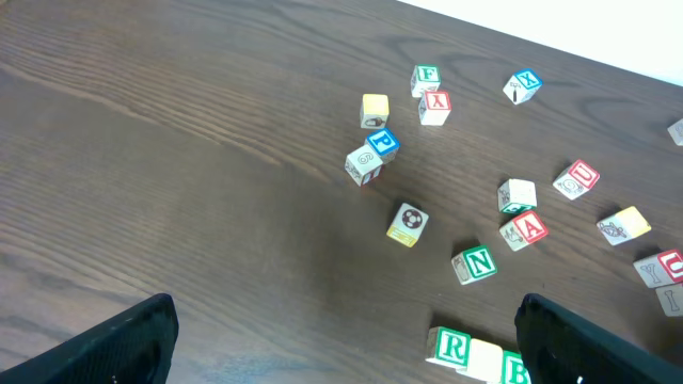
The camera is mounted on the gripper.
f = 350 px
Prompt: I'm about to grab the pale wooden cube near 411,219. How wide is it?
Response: 2.9 centimetres

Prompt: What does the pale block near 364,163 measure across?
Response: 3.7 centimetres

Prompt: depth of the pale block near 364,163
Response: 38.0 centimetres

